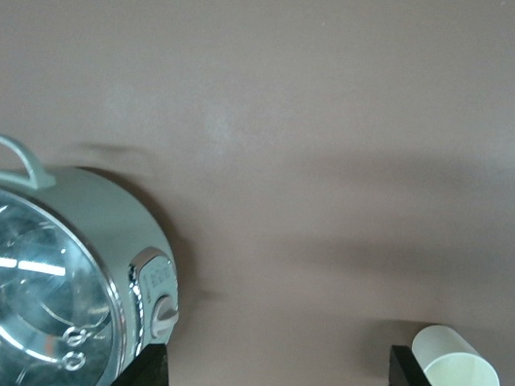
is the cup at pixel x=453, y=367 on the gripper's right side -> yes
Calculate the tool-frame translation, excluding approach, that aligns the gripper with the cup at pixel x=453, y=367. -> right 15.4 centimeters and down 9.2 centimeters
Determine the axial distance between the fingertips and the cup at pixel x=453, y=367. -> ~18.6 centimeters
